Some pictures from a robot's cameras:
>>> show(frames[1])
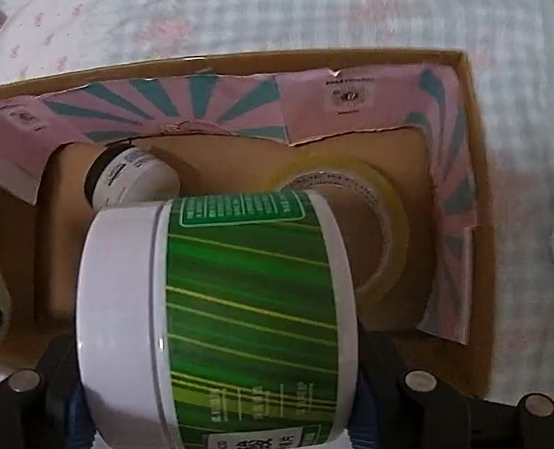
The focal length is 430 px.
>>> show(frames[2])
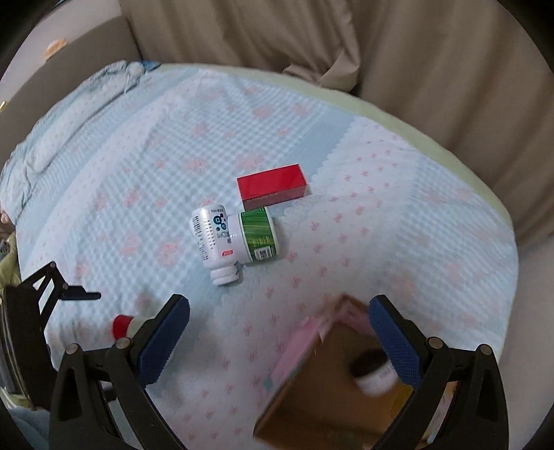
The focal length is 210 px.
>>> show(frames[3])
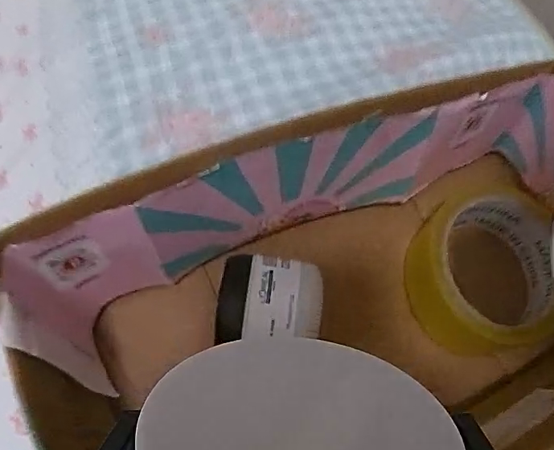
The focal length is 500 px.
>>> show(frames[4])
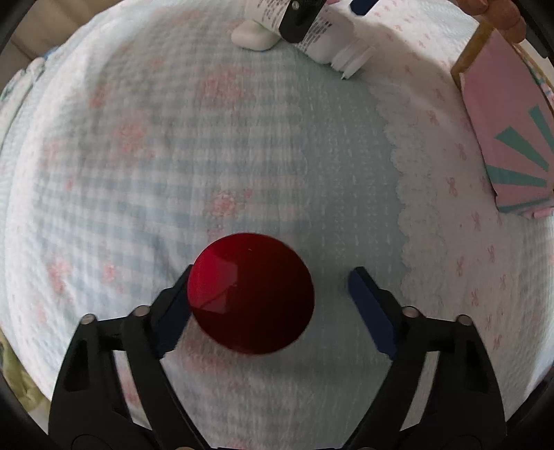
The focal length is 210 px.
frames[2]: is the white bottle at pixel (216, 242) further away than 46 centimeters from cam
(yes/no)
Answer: no
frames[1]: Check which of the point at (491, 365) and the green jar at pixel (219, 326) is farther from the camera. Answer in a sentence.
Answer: It's the point at (491, 365).
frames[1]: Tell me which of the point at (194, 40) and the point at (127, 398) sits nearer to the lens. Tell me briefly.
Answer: The point at (127, 398), I think.
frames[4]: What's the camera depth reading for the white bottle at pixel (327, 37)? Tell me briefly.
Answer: 12.3 centimeters, roughly.
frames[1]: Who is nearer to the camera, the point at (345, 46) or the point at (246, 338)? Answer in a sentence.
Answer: That's the point at (246, 338).
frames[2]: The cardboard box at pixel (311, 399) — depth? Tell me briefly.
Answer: Close to 21.0 centimeters.
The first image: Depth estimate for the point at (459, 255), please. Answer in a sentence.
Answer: The point at (459, 255) sits about 19.4 centimeters away.
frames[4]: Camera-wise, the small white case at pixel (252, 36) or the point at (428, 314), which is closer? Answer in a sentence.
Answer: It looks like the point at (428, 314) is nearer.
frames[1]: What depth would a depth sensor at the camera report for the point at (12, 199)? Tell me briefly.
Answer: Maybe 26.0 centimeters.
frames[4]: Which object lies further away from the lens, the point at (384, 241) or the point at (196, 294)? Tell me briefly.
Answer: the point at (384, 241)
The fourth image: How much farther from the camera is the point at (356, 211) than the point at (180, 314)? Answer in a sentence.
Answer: The gap is 3.6 centimeters.
